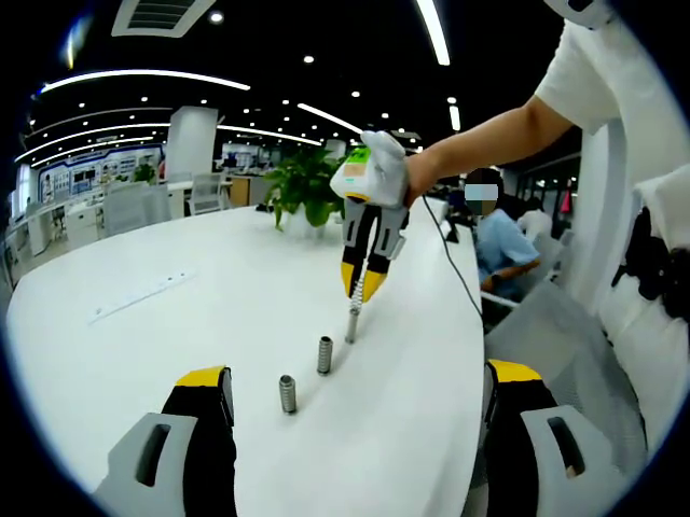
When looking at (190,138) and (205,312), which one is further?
(190,138)

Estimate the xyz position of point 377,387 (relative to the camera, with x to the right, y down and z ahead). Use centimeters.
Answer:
(3.0, 15.9, 25.6)

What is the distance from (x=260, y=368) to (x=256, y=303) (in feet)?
0.51

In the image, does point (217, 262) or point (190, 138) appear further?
point (190, 138)

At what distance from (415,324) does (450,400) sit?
17.0cm

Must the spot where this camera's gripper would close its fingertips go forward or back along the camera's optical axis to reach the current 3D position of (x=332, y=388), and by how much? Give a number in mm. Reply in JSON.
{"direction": "forward", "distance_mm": 130}

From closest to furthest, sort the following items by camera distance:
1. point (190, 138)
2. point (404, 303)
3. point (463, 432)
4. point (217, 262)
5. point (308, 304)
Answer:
point (463, 432)
point (308, 304)
point (404, 303)
point (217, 262)
point (190, 138)

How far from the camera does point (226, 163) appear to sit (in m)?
5.21

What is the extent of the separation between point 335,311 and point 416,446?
0.881ft

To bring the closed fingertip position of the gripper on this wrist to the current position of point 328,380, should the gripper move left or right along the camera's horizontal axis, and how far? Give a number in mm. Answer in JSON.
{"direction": "left", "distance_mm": 36}

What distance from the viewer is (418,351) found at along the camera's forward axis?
1.068 ft

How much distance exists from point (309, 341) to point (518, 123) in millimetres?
460

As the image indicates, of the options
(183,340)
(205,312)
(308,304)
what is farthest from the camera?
(308,304)

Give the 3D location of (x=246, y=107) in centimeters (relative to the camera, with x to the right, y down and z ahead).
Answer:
(-278.0, -399.3, 441.8)

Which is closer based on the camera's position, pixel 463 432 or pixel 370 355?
pixel 463 432

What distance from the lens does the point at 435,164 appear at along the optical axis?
0.27m

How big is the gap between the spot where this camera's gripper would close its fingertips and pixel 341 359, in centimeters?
19.7

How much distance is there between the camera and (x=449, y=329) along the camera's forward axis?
1.274ft

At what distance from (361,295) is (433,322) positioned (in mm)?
190

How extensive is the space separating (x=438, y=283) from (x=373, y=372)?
0.36 m

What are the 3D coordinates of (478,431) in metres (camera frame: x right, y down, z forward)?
(0.150, 0.205, 0.187)

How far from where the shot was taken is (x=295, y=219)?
73.4 centimetres

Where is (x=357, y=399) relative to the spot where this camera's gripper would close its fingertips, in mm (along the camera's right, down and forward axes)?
(1, 105, 120)

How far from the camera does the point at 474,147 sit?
0.26 metres

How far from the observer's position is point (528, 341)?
264 mm

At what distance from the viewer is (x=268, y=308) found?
1.235 ft

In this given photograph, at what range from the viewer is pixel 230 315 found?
0.34 meters
